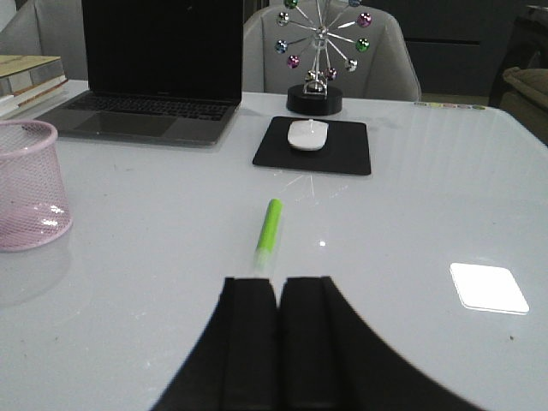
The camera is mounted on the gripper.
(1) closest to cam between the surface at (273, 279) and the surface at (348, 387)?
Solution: the surface at (348, 387)
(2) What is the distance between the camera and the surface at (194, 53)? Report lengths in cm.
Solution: 77.8 centimetres
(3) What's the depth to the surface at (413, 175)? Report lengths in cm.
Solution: 56.8 centimetres
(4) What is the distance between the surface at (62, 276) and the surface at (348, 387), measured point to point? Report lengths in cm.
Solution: 35.8 centimetres
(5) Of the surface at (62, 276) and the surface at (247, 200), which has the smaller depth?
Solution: the surface at (62, 276)
